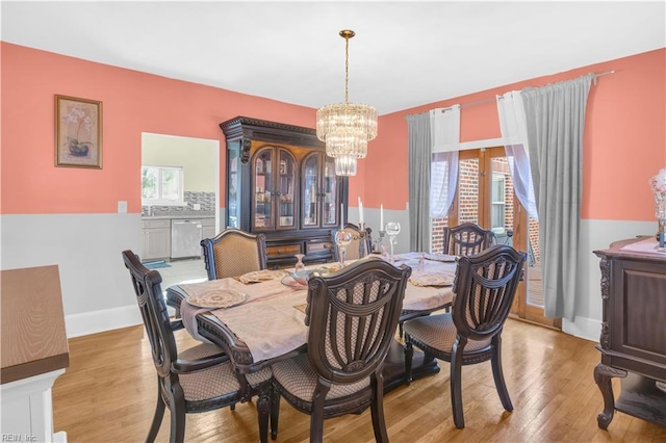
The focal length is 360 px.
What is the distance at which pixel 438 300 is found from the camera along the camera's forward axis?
2107 millimetres

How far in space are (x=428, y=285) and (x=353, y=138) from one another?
4.02ft

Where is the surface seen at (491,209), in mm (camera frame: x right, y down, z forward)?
(1813, -137, 4125)

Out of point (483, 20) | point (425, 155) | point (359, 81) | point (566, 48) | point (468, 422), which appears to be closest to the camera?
point (468, 422)

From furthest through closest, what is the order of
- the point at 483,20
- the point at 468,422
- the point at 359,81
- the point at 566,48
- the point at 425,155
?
the point at 425,155
the point at 359,81
the point at 566,48
the point at 483,20
the point at 468,422

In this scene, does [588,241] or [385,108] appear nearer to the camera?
[588,241]

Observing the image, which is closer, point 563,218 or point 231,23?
point 231,23

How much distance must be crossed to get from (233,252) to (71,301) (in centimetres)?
187

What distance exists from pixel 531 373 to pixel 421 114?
10.5 feet

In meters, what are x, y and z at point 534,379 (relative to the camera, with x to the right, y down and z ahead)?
(1.45, 1.13, 2.59)

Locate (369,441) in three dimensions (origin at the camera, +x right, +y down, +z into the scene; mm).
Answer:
(197, 1171, 1921)

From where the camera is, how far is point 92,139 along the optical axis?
3.39m

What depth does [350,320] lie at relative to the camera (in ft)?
4.96

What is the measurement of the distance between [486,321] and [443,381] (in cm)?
76

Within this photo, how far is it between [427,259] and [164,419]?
221 centimetres

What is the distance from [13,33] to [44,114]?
64cm

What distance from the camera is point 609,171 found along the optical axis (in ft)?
10.6

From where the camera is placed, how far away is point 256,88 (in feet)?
13.5

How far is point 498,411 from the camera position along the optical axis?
7.23ft

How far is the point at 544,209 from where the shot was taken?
11.6 feet

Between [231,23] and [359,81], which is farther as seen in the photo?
[359,81]

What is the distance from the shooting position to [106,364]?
9.07 feet

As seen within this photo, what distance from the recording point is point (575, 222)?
3.34 m
